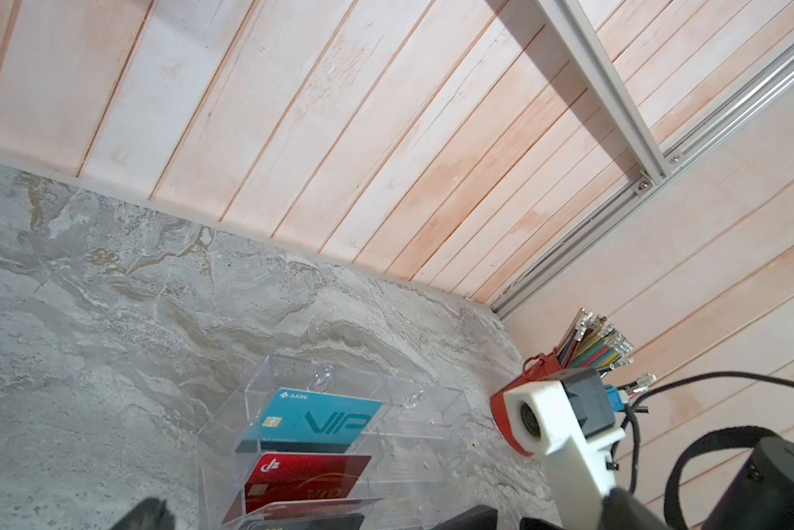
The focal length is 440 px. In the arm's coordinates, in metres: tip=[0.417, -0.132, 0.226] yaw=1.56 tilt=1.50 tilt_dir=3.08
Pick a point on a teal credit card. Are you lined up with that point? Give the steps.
Teal credit card: pixel (306, 420)
Where the gripper would land if lowered vertically: below the picture
Error right in the picture ~ 0.046 m
Error up in the picture ~ 0.135 m
Picture right, in the arm's axes = (cos(yaw), sin(yaw)) = (cos(1.56), sin(1.56)) = (0.011, 1.000)
Picture up, in the arm's axes = (-sin(yaw), cos(yaw)) = (-1.000, 0.011)
Move = error right * picture right + error up * picture up = 0.046 * (0.011, 1.000) + 0.135 * (-1.000, 0.011) = (-0.134, 0.047) m
Target = tip + move = (0.417, -0.132) + (-0.134, 0.047) = (0.283, -0.085) m
Distance to move = sqrt((-0.134)**2 + 0.047**2) = 0.142 m
Lined up (within 0.02 m)? 0.142 >= 0.02, so no
